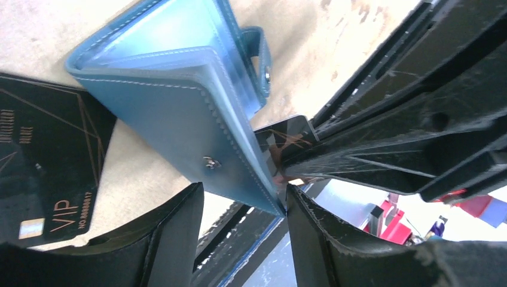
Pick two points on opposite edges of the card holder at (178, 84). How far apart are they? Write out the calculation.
Real size ≈ 8.7 cm
Edges: (160, 153), (263, 36)
Apparent size = √((263 − 160)² + (153 − 36)²) = 156 px
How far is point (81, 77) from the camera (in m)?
0.10
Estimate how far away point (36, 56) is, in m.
0.10
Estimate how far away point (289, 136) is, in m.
0.13
